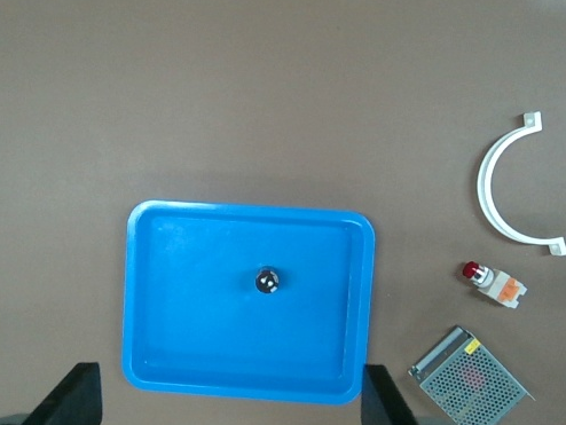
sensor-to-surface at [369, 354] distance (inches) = 25
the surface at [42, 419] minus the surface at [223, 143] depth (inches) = -20
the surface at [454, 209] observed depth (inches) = 25
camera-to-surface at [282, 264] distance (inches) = 25
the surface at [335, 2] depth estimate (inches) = 25
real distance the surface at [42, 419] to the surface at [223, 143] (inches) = 21
